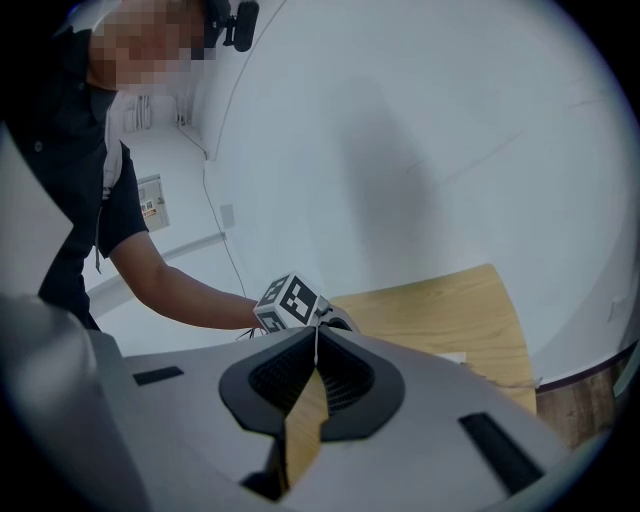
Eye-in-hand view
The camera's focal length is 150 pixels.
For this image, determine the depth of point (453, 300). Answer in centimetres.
26.0 centimetres
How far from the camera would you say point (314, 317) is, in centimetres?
23.0 centimetres
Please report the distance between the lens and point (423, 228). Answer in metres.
0.359 metres
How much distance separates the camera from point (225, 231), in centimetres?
110.8 centimetres
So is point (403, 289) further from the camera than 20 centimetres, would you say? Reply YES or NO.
YES
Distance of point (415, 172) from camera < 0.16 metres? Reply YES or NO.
NO
